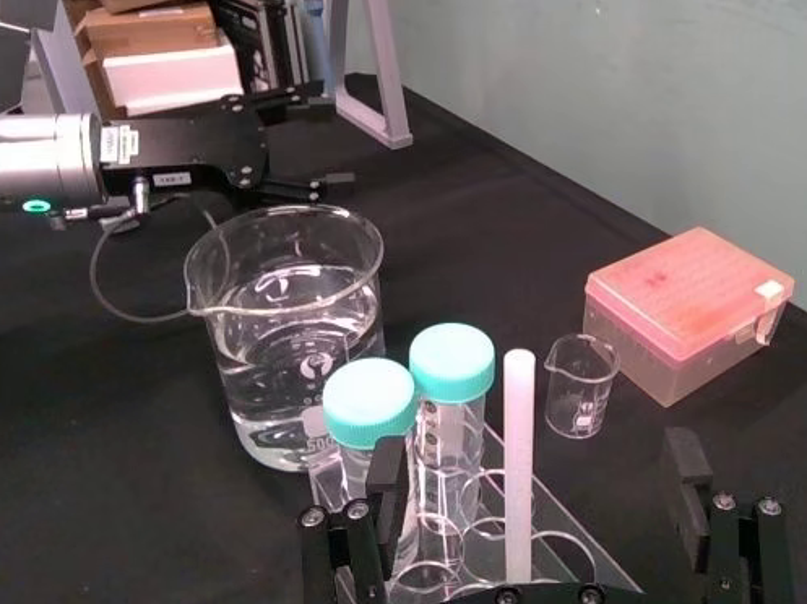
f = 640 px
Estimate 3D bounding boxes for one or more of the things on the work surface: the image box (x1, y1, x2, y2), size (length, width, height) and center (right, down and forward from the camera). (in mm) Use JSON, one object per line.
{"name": "small glass beaker", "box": [544, 334, 620, 438], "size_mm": [39, 38, 49], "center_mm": [102, 50, 369]}

